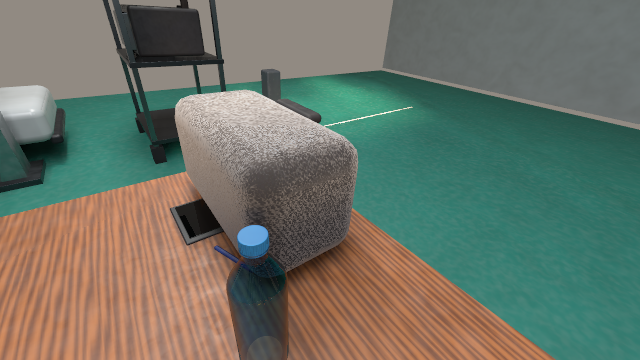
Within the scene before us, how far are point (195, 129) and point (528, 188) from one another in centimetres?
297.4

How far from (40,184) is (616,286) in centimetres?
412.5

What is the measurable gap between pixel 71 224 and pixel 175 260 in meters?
0.34

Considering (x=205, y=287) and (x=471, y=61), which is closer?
(x=205, y=287)

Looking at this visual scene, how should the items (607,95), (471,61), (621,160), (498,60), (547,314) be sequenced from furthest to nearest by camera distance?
(471,61) → (498,60) → (607,95) → (621,160) → (547,314)

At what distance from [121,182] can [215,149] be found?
227.6cm

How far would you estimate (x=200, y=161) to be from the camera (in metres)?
0.66

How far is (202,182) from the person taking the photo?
709 millimetres

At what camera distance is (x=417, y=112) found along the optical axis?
4499 mm

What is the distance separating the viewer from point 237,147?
51.5 cm

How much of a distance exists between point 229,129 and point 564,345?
1794mm

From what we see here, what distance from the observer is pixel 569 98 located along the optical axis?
5185 millimetres

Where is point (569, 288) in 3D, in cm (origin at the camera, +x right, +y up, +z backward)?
(146.4, -63.7, -160.1)

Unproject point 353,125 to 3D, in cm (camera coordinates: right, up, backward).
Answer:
(46.7, 75.9, -379.9)

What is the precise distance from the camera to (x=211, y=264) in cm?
64.2

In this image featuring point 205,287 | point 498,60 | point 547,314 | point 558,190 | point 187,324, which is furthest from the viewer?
point 498,60

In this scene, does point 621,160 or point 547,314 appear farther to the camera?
point 621,160

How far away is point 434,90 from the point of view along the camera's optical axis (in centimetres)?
600.1

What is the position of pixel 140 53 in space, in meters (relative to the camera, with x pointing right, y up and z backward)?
(-1.518, 1.070, -2.307)

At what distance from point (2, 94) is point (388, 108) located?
4.59 m

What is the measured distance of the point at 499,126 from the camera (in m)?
4.10

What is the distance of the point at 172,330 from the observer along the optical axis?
0.51 m

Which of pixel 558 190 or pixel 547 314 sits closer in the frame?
pixel 547 314
